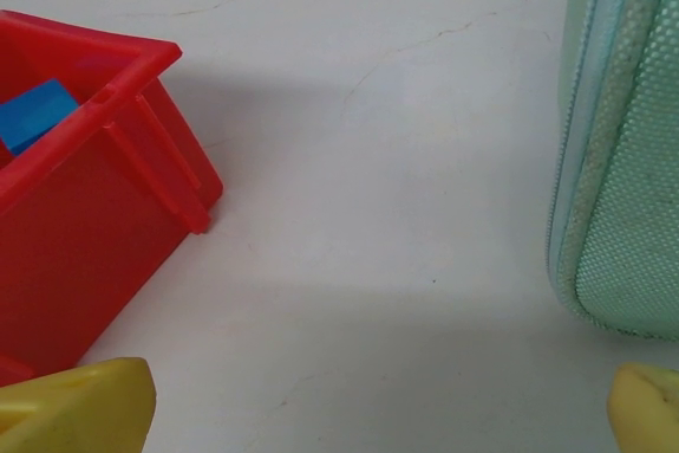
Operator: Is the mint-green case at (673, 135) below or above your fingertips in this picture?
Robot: The mint-green case at (673, 135) appears above the fingertips in the picture.
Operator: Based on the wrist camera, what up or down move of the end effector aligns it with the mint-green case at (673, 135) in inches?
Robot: The mint-green case at (673, 135) is 1.9 in up.
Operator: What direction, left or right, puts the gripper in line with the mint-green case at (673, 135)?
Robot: Should be right.
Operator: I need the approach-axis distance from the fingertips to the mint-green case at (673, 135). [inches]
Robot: 0.6 in in the pointing direction.
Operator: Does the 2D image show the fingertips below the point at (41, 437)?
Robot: No.
